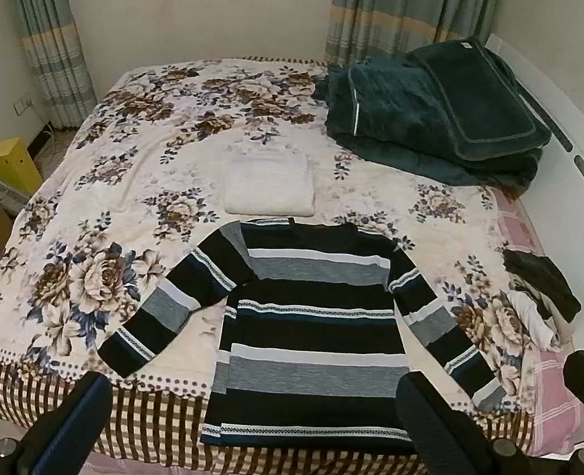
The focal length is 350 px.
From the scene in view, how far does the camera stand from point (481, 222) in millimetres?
1012

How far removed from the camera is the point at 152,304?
733 millimetres

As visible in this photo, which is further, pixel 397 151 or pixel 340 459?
pixel 397 151

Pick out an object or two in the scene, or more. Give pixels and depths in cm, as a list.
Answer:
- folded white garment [270, 183]: 96.0 cm
- bed [149, 183]: 98.1 cm
- long-sleeved sweater [308, 334]: 74.0 cm

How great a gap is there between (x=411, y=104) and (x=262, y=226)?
645 millimetres

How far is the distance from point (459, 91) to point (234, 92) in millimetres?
870

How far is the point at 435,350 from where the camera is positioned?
70.1cm

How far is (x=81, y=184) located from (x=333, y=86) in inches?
35.49

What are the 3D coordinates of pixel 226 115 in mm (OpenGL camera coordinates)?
(-232, 457, -1215)

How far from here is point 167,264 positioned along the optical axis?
81.9 cm

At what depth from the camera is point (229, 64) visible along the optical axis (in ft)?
4.898

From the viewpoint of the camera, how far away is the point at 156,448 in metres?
0.563

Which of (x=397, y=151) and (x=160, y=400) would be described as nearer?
(x=160, y=400)

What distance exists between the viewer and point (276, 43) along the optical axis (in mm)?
1698

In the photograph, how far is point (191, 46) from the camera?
1728mm

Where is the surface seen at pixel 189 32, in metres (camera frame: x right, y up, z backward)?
(-0.547, 1.192, -1.670)

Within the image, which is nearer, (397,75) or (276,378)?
(276,378)

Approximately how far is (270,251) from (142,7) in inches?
67.72
